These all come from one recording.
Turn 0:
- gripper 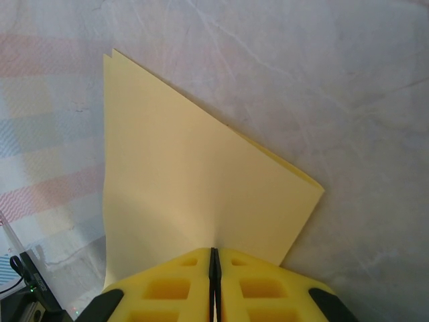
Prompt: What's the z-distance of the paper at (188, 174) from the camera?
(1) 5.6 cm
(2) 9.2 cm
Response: (2)

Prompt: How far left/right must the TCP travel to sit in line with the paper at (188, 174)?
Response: 0.9 cm to the left.

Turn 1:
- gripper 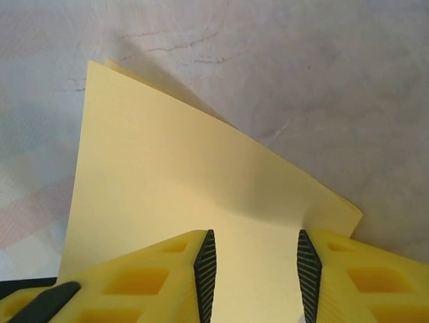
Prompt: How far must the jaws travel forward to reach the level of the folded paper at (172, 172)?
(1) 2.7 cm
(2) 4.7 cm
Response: (1)

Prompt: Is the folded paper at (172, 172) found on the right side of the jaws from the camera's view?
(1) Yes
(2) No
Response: (2)

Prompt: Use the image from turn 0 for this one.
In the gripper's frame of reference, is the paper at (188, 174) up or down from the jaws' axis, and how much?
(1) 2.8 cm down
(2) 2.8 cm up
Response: (2)

